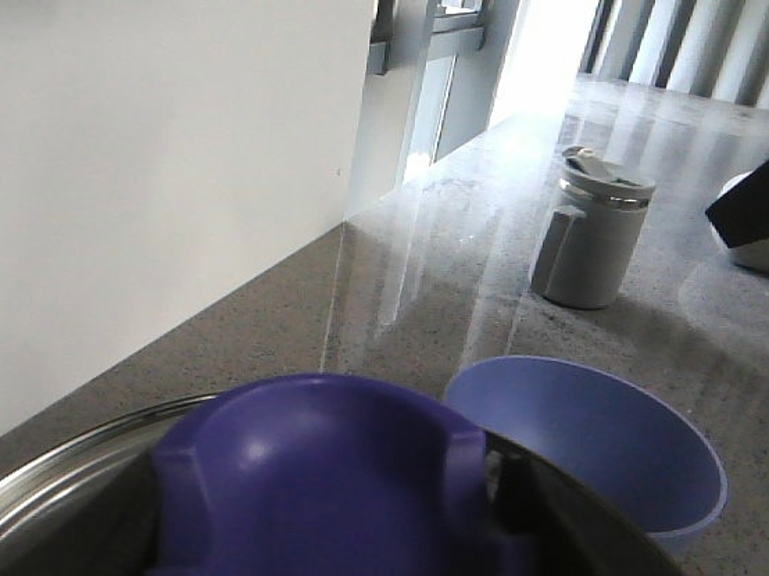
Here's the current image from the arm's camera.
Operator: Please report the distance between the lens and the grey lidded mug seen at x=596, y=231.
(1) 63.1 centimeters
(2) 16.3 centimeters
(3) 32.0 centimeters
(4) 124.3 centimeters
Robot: 1
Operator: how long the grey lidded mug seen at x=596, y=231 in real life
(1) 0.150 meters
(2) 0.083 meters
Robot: 1
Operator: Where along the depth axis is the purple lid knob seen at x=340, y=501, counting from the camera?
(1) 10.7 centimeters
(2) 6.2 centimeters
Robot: 1
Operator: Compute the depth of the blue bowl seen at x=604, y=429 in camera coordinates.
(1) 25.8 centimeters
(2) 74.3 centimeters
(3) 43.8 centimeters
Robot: 3
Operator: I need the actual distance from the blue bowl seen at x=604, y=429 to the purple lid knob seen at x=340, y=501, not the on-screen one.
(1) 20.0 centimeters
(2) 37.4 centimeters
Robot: 2
